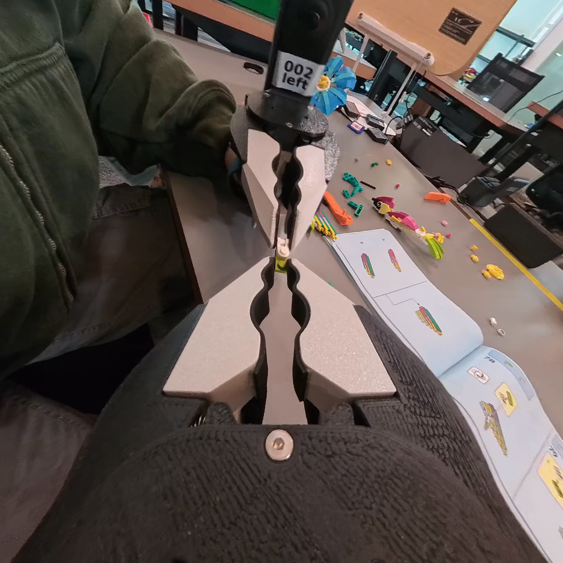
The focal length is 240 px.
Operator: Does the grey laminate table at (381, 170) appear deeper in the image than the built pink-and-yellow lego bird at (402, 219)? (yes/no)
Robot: Yes.
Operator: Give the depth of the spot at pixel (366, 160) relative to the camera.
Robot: About 510 mm.
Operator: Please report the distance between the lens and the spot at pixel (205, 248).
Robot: About 234 mm.
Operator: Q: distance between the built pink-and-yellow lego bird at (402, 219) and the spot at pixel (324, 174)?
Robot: About 238 mm.
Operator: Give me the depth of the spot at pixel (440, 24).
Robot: About 523 mm.
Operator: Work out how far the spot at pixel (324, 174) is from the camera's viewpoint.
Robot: About 184 mm.
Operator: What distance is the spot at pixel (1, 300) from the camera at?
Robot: About 153 mm.
